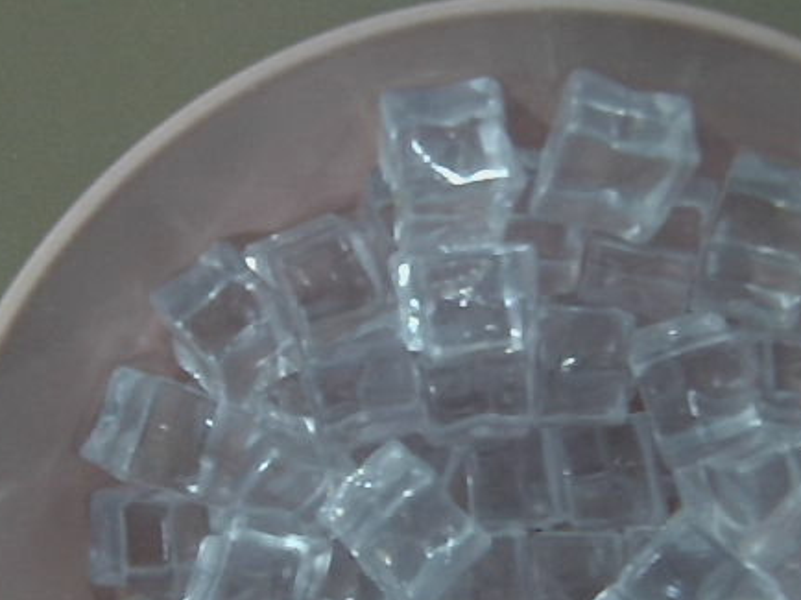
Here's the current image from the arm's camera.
> In photo terms, if a rope tied to the ice at x=621, y=154 is pulled rightwards, does the ice at x=621, y=154 move away from the centre or toward the centre?
Away from the centre.
> If the photo were flipped vertically, which side would the ice at x=621, y=154 be on, right or left?
Right.
